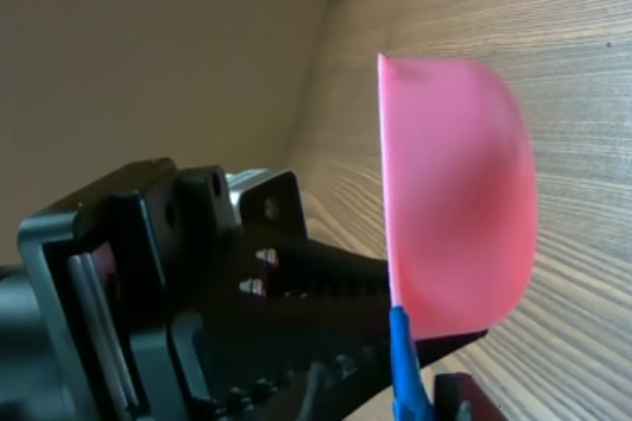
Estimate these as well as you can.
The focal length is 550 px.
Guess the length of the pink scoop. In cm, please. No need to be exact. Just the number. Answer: 6
